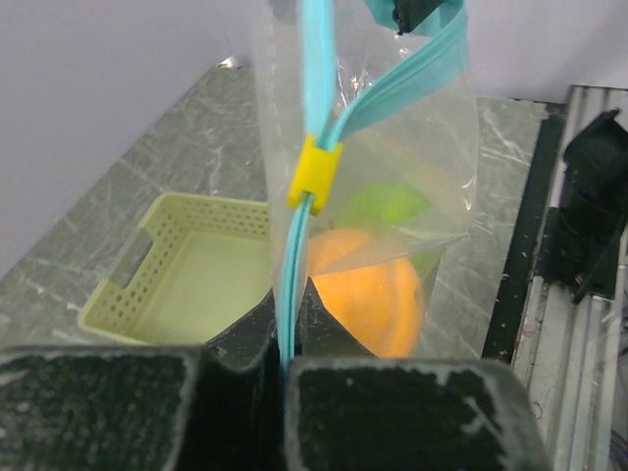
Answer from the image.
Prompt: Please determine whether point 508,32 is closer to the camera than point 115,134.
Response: yes

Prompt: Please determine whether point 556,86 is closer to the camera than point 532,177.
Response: no

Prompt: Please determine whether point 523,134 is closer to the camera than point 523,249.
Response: no

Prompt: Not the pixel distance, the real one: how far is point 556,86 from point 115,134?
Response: 79.8 cm

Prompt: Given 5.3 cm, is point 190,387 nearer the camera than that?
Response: yes

